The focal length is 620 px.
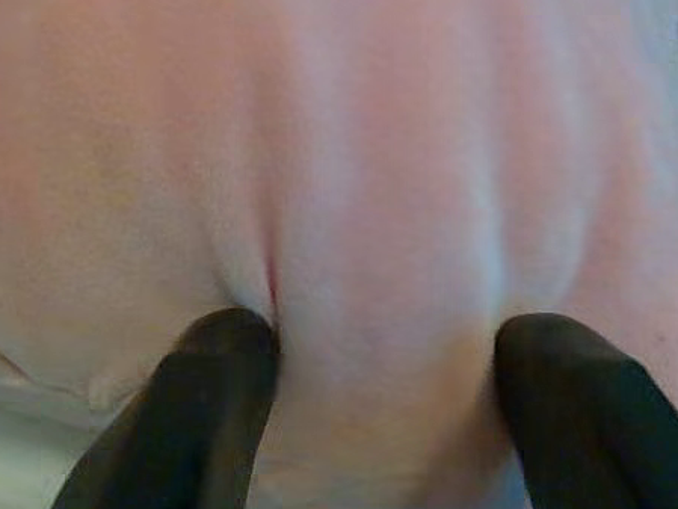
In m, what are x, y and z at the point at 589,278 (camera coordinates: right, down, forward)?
(0.046, 0.005, 0.113)

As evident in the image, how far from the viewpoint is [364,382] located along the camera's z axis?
3.81 inches

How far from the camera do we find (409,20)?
0.314 ft

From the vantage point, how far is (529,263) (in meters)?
0.105

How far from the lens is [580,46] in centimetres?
11.3

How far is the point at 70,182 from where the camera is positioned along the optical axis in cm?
9.4

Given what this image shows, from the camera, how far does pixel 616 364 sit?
7.6cm

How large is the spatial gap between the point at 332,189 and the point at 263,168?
0.011m

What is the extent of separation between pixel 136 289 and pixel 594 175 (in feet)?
0.269

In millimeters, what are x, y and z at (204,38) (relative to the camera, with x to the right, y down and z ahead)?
(-19, -31, 89)

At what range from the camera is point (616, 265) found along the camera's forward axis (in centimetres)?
11.4

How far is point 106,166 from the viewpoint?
0.303ft

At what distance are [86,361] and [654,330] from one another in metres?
0.103

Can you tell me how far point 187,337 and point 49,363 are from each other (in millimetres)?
43

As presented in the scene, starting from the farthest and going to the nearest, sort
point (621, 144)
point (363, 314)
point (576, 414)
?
point (621, 144) > point (363, 314) > point (576, 414)

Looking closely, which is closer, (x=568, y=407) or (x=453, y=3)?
(x=568, y=407)

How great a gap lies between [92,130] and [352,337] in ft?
0.162

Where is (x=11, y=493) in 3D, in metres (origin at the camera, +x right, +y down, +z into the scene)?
(-0.078, 0.057, 0.144)

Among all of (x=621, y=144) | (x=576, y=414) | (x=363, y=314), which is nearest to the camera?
(x=576, y=414)

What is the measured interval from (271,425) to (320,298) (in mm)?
26

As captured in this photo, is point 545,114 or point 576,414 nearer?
point 576,414

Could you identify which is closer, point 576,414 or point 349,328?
point 576,414

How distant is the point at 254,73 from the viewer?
8.9 centimetres
